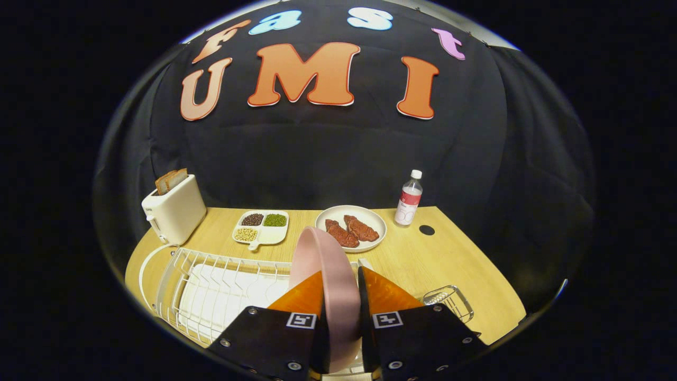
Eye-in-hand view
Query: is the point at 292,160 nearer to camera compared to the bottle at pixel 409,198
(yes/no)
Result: No
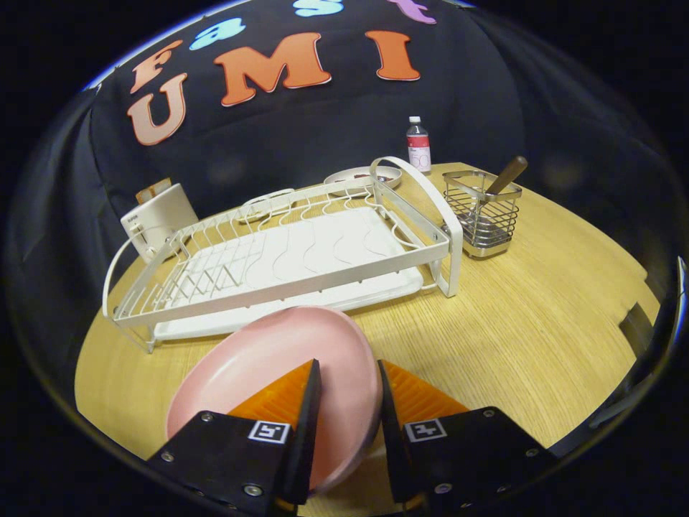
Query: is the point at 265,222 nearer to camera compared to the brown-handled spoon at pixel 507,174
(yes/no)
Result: No
